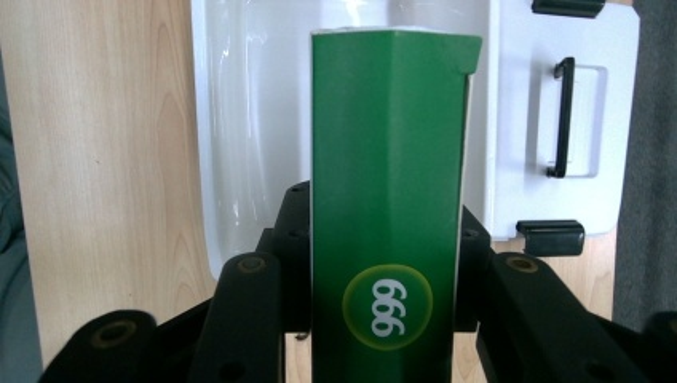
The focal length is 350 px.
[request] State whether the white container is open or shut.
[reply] The white container is open.
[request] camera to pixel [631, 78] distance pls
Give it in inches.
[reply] 13.4 inches.
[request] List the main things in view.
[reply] Green box, white plastic container, white panel with black handle and clips, black gripper, wood-look surface
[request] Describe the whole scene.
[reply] A black gripper holds a green box marked with the number 999, which appears upside down. Behind it, an open white plastic container and a white panel with a black handle and black clips rest on a light wood-look surface. Dark grey material is visible along the right edge.
